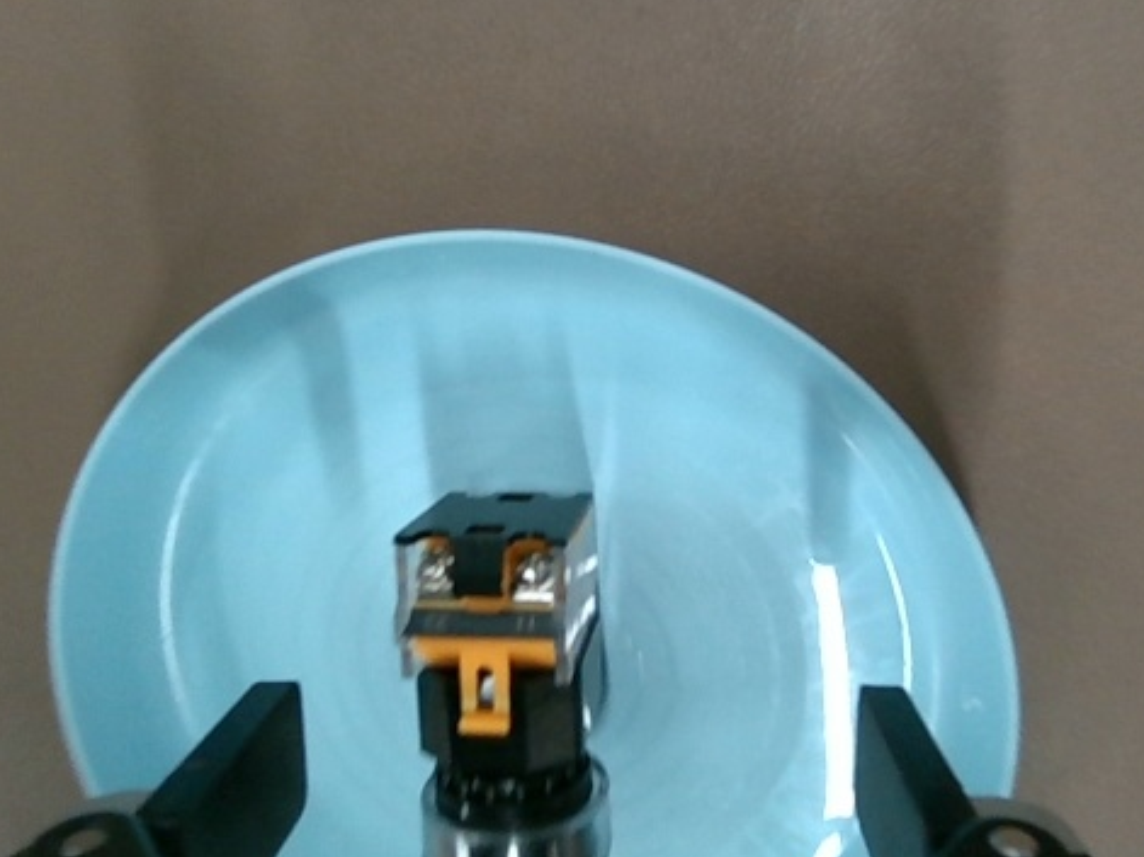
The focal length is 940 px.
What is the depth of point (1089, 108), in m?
0.159
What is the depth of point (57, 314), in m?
0.190
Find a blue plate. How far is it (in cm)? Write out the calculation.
Position in the image: (790, 554)
Opposite edges: (54, 593), (997, 593)
Size in the image = 997 - 54 = 943 px
Actual size ≈ 17.8 cm
Depth = focal length * actual size / size in the image = 940 * 17.8 / 943 = 17.7 cm
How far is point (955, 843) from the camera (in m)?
0.108
